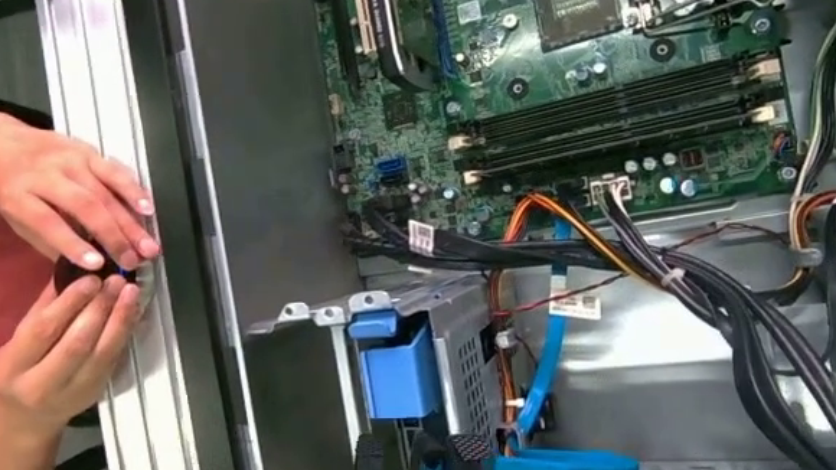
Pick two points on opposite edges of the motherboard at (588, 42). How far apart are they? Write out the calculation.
Physical size ≈ 25.3 cm
Edge pixels: (326, 70), (783, 23)
Size in the image = √((783 - 326)² + (70 - 23)²) = 459 px
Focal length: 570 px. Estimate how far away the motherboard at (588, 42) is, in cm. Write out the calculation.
Distance = focal length × physical size / size in the image = 570 × 25.3 / 459 = 31.4 cm
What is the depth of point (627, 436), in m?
0.329
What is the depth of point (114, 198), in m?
0.462
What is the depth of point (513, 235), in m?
0.288
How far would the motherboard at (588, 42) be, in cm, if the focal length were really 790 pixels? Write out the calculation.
Distance = focal length × physical size / size in the image = 790 × 25.3 / 459 = 43.5 cm
